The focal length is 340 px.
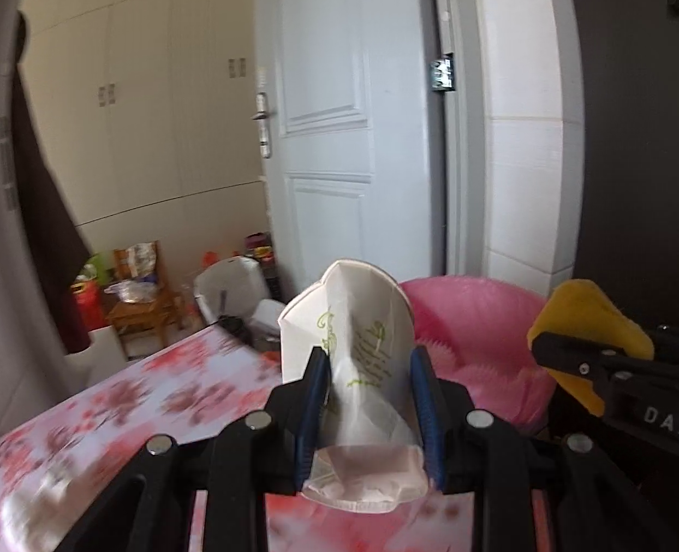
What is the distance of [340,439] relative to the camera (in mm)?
88

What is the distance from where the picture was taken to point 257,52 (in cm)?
122.7

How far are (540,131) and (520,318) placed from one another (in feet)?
1.242

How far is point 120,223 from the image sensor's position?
69.06 inches

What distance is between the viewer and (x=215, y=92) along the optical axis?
1.739 m

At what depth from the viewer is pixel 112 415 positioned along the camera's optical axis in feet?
1.067

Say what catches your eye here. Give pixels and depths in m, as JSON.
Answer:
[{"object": "crumpled white paper cup", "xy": [355, 352], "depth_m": 0.108}]

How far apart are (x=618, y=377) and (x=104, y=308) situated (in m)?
2.014

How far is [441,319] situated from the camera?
18.11 inches

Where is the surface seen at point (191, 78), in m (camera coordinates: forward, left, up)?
(1.643, 0.928, 1.184)

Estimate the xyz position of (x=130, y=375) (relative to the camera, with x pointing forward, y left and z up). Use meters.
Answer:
(0.401, 0.303, -0.142)

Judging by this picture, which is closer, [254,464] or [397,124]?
[254,464]

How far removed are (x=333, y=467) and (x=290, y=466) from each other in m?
0.034

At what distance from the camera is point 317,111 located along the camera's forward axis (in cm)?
103.1

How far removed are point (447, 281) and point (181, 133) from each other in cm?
192.3

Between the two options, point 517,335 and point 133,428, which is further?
point 517,335

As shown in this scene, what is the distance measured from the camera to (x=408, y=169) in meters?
0.809

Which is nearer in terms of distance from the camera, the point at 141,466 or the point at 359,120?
the point at 141,466
